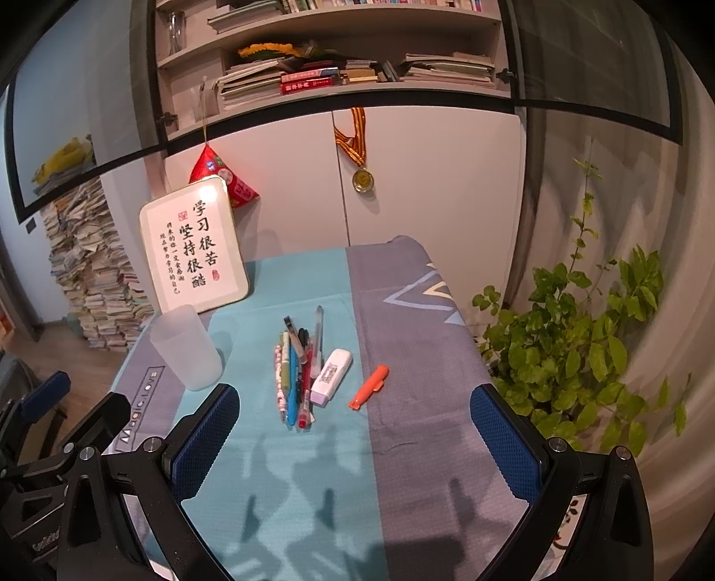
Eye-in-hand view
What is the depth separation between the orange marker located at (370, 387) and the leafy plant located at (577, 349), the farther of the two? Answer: 14.1 cm
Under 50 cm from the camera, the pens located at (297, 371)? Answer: yes
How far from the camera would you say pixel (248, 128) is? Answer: 58.8 cm
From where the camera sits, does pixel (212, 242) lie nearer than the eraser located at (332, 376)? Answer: no
